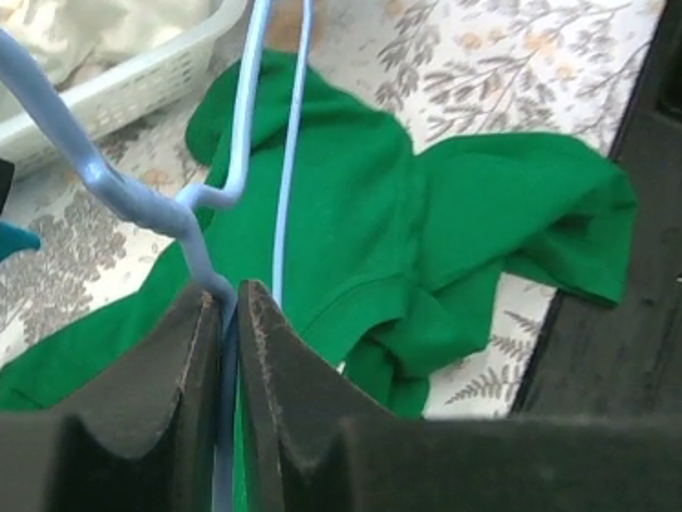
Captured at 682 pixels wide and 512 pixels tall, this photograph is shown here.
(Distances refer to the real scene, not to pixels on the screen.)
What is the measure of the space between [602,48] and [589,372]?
0.765 ft

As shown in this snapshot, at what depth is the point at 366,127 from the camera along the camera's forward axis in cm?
44.6

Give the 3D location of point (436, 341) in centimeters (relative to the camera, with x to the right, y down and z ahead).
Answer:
(4.9, 4.5, 39.8)

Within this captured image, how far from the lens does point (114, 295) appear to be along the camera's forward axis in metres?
0.455

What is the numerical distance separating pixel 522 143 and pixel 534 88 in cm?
7.1

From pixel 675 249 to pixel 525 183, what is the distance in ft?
0.364

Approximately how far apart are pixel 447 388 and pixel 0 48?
15.60 inches

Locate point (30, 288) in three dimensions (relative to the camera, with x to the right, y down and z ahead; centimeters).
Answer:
(-20.6, 2.2, 45.5)

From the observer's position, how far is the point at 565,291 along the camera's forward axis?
469mm

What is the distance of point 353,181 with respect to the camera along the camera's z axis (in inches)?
16.30

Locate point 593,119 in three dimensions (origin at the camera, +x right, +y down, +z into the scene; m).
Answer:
(0.170, -0.094, 0.510)

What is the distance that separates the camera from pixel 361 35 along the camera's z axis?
20.84 inches

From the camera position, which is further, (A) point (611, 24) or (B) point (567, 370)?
(A) point (611, 24)

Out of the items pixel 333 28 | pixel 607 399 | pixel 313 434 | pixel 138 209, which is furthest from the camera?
pixel 333 28

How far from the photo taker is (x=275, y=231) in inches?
16.13

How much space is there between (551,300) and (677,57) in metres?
0.201

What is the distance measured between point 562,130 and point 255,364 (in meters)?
0.451

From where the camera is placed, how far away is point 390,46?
0.527m

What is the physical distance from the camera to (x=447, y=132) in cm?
50.3

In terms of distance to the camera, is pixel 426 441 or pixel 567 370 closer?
pixel 426 441

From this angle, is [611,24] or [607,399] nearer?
[607,399]

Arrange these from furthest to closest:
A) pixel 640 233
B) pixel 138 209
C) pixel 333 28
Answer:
pixel 333 28 → pixel 640 233 → pixel 138 209

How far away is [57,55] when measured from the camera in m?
0.416
